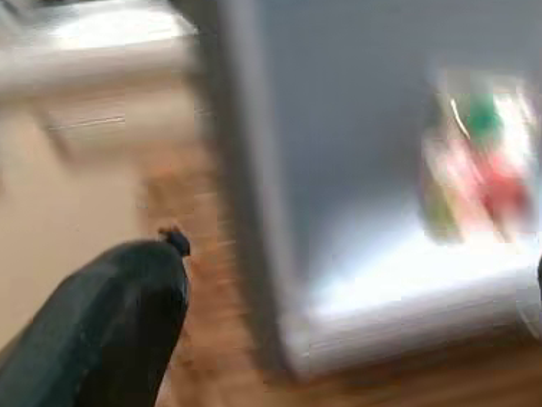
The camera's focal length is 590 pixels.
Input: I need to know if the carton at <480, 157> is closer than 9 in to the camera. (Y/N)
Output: N.
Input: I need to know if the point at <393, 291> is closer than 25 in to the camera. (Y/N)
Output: Y.
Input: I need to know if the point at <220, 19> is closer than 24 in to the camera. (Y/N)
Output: Y.
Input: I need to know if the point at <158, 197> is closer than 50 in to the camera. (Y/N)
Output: Y.
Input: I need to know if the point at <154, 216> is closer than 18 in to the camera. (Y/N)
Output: N.
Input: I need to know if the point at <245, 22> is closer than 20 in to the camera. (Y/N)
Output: Y.
